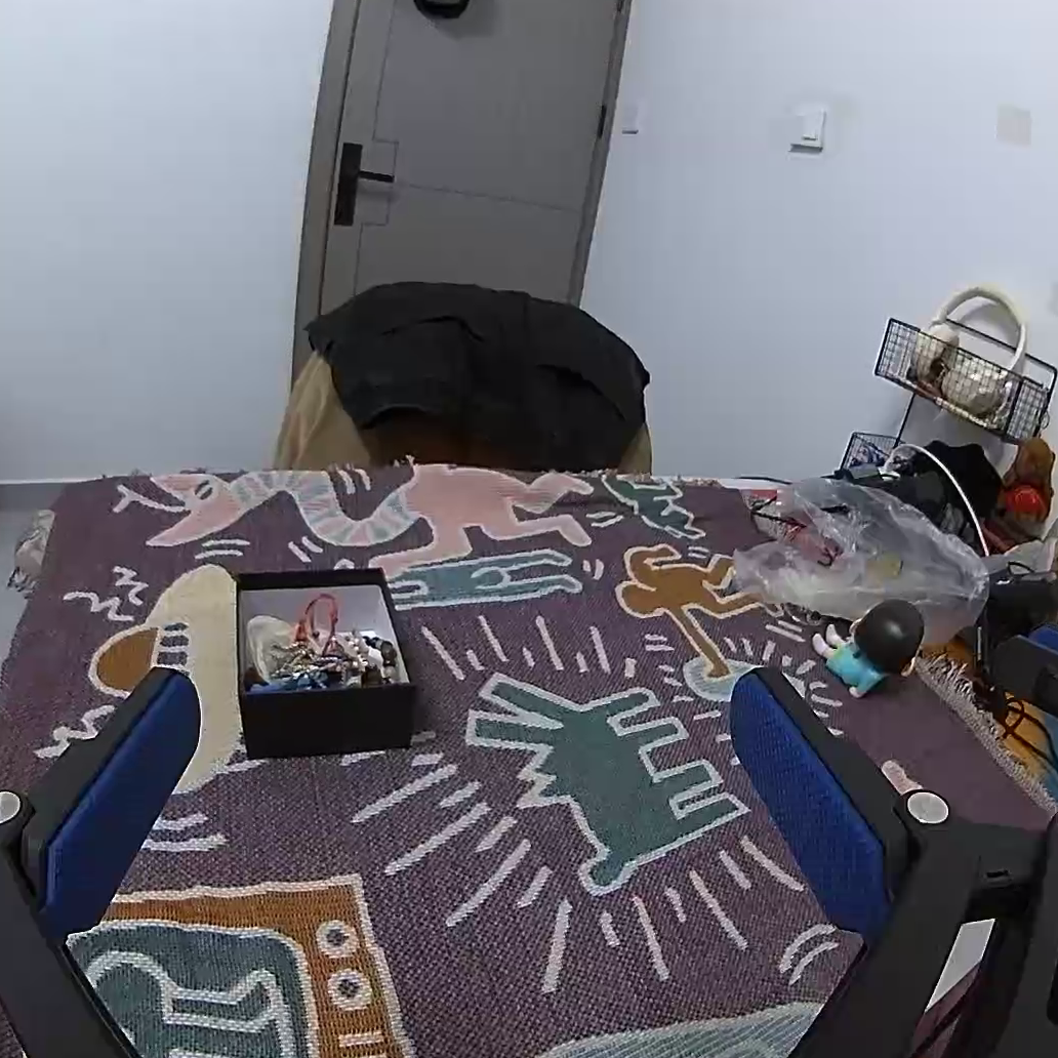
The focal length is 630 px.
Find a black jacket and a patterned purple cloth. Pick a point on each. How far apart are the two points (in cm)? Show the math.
Black jacket: pixel (478, 374), depth ≈ 85.4 cm
Patterned purple cloth: pixel (520, 810), depth ≈ 34.1 cm
Gap across the image ≈ 34.6 cm
Depth gap = 85.4 - 34.1 = 51.3 cm
Straight-line distance = √(gap across the image² + depth gap²) = √(34.6² + 51.3²) = 61.9 cm
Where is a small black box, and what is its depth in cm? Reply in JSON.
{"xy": [326, 663], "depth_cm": 36.8}
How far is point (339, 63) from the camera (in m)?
1.400
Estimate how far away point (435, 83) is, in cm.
150.8
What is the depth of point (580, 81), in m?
1.615
